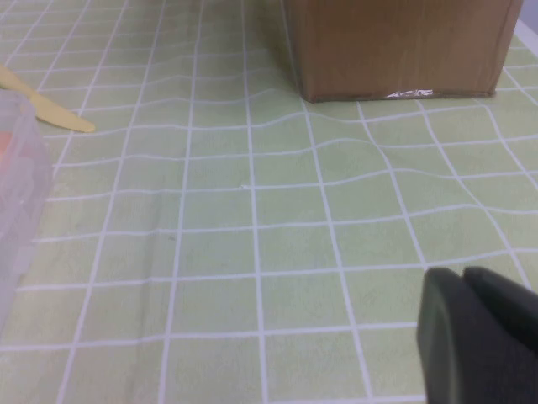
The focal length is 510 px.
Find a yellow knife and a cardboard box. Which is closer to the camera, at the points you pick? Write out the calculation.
Yellow knife: at (43, 109), depth ≈ 44.0 cm
Cardboard box: at (399, 42), depth ≈ 39.7 cm
Comparison: 39.7 < 44.0
Closer to the camera: cardboard box
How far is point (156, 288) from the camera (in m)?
0.291
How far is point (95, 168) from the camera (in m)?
0.377
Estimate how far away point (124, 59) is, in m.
0.514
